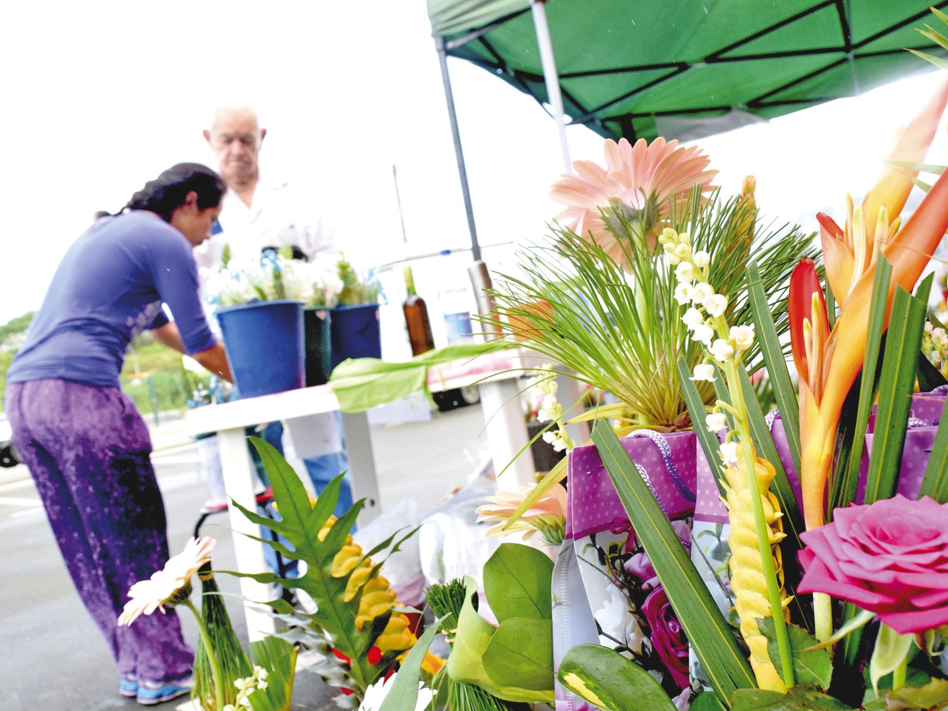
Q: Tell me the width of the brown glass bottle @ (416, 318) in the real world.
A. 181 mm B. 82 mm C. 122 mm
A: B
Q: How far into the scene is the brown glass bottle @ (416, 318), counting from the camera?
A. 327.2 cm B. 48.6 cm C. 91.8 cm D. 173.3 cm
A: A
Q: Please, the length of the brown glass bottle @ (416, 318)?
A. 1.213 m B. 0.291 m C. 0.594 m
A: B
